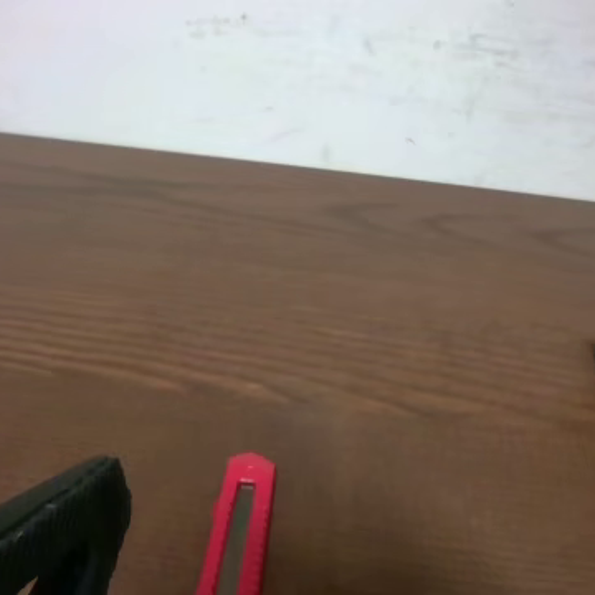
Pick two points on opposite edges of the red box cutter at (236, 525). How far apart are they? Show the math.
True size ≈ 2.6 cm
Endpoints: (213, 521), (268, 531)
Size in pixels = sqrt((268 - 213)^2 + (531 - 521)^2) = 56 px
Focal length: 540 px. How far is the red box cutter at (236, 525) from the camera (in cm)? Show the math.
Distance = focal length * true size / size in pixels = 540 * 2.6 / 56 = 25.1 cm
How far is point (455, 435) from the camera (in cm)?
30.6
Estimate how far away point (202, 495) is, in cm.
26.0
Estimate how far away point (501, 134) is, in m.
0.55
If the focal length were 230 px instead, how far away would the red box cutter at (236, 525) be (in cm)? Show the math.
Distance = focal length * true size / size in pixels = 230 * 2.6 / 56 = 10.7 cm
